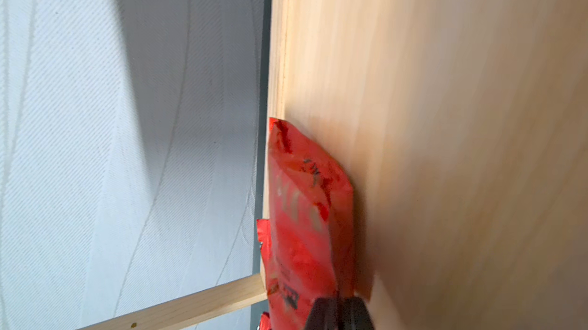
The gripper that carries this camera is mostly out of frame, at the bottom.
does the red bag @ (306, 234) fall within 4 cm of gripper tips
yes
